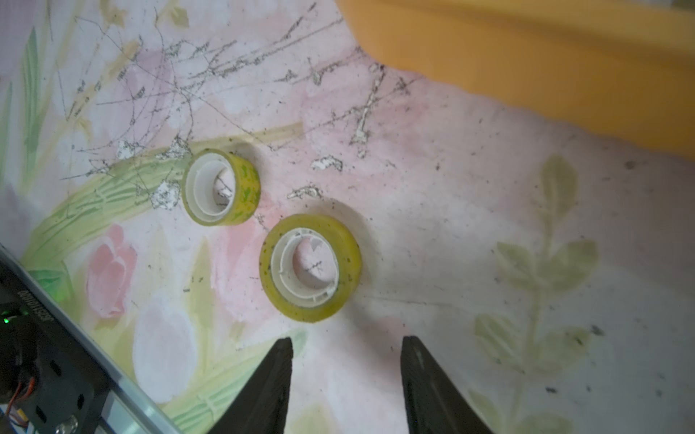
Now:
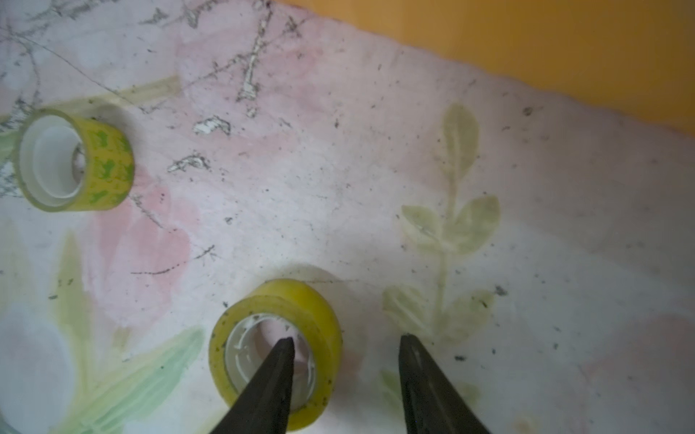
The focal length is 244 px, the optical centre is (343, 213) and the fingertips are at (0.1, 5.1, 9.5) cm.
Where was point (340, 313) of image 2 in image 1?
[432, 332]
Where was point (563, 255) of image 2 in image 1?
[667, 303]
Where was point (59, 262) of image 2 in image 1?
[193, 263]
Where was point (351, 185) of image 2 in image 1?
[448, 220]
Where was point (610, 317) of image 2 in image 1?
out of view
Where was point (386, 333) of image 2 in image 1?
[476, 356]
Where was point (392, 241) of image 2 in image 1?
[486, 273]
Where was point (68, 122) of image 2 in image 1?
[225, 159]
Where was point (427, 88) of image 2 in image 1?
[526, 140]
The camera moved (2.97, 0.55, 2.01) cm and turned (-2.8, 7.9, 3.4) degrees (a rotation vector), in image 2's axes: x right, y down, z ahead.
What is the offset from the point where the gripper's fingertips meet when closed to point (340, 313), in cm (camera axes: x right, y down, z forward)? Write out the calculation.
Match in image 1: (432, 332)
Lens distortion: small
Corrected for the turn = (432, 332) rotated by (2.8, -7.9, -3.4) degrees = (400, 309)
Parallax in x = 400 - 340 = 60 px
Pixels from centre = 400 - 343 = 57 px
Depth = (focal length × move right - pixels from centre × move ahead) / parallax = (244 × 2.97 - 57 × 2.01) / 60 = (724.68 - 114.57) / 60 = 610.11 / 60 = 10.2 cm
Right of the camera ≈ -0.1 cm
Down from the camera ≈ 3.9 cm
Offset = (right, down, depth) - fingertips = (-0.1, 3.9, 10.2) - (0.1, 5.1, 9.5) = (-0.2, -1.2, 0.7) cm
Between the fingers? maybe
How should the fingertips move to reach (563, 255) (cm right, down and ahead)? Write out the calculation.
Match in image 1: (667, 303)
Lens distortion: small
Corrected for the turn = (667, 303) rotated by (2.8, -7.9, -3.4) degrees = (588, 262)
Parallax in x = 588 - 563 = 25 px
Pixels from centre = 588 - 343 = 245 px
Depth = (focal length × move right - pixels from centre × move ahead) / parallax = (244 × 2.97 - 245 × 2.01) / 25 = (724.68 - 492.45) / 25 = 232.23 / 25 = 9.3 cm
Right of the camera = (x - centre x) × depth / focal length = (563 - 343) × 9.3 / 244 = 8.4 cm
Down from the camera = (y - centre y) × depth / focal length = (255 - 213) × 9.3 / 244 = 1.6 cm
Offset = (right, down, depth) - fingertips = (8.4, 1.6, 9.3) - (0.1, 5.1, 9.5) = (8.3, -3.5, -0.2) cm
Between the fingers? no
